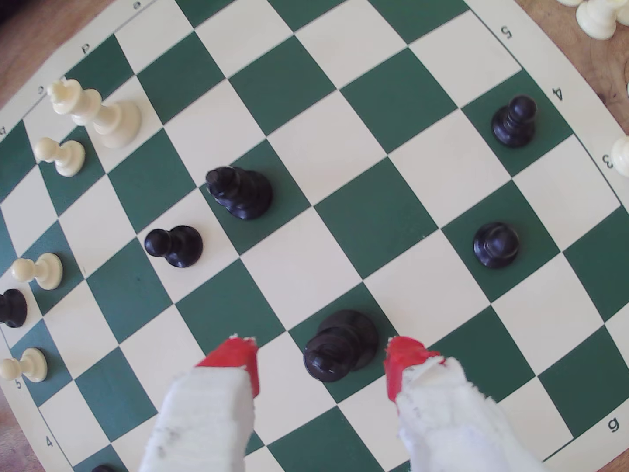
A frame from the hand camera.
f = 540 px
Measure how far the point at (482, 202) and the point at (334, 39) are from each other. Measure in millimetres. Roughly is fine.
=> 97 mm
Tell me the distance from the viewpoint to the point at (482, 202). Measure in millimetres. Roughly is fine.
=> 208 mm
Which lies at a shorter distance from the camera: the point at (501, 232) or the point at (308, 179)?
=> the point at (501, 232)
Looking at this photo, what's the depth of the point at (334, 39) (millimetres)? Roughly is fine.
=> 227 mm
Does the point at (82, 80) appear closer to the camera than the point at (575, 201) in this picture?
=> no
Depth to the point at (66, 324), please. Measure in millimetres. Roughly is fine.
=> 239 mm
